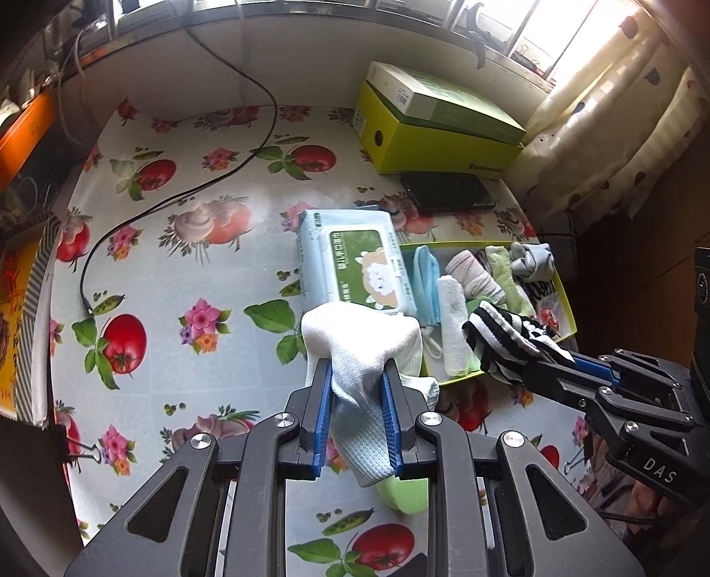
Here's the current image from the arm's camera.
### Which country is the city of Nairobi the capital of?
Nairobi is the capital of Kenya.

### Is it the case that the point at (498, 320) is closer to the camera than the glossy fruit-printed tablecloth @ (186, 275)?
yes

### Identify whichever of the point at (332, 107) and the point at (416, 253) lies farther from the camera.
point at (332, 107)

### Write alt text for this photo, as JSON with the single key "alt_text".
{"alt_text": "A gripper holds a pale cloth item over a table with a patterned cover, near a packet and an open box of folded fabric items."}

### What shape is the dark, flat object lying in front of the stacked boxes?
It is a flat rectangle.

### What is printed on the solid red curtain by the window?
The curtain isn't solid red; it is a pale cream colour with dark spots.

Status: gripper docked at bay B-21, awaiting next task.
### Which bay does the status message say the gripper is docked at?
Bay B-21

